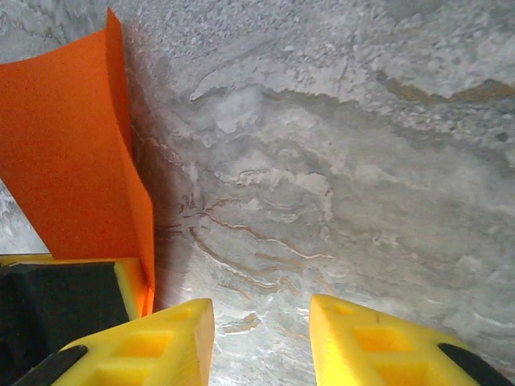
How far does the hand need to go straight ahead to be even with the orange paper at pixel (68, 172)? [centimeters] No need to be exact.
I'd say 9 cm.
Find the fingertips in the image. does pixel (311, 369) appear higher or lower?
In the image, pixel (311, 369) appears lower than the fingertips.
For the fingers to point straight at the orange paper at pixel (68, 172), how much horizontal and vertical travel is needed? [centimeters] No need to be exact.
Shift it 11 cm to the left and 1 cm up.
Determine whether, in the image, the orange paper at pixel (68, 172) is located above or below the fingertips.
The orange paper at pixel (68, 172) appears above the fingertips in the image.
